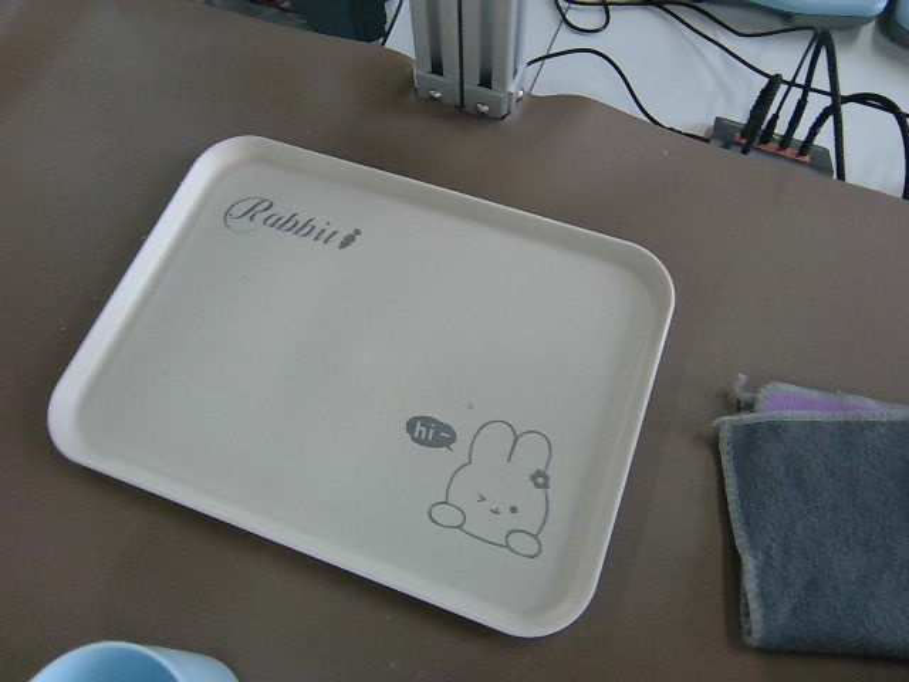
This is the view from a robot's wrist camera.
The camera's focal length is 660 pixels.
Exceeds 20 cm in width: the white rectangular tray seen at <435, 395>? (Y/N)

Y.

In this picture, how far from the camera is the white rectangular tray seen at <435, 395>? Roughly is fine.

Approximately 36 cm.

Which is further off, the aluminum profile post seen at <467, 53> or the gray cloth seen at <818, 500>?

The aluminum profile post.

